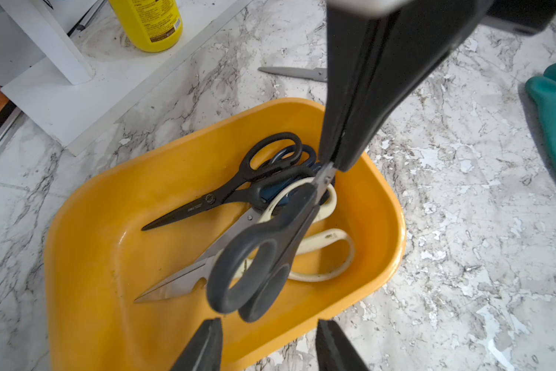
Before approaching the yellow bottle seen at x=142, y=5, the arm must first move 0.14 m left and 0.13 m up.
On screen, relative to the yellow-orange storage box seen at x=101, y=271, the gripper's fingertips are lower.
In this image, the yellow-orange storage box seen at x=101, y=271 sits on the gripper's left.
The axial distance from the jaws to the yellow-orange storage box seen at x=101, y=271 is 0.09 m.
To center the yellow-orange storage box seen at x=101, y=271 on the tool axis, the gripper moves 0.14 m left and 0.06 m down.
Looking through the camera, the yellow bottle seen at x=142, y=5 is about 0.27 m away.
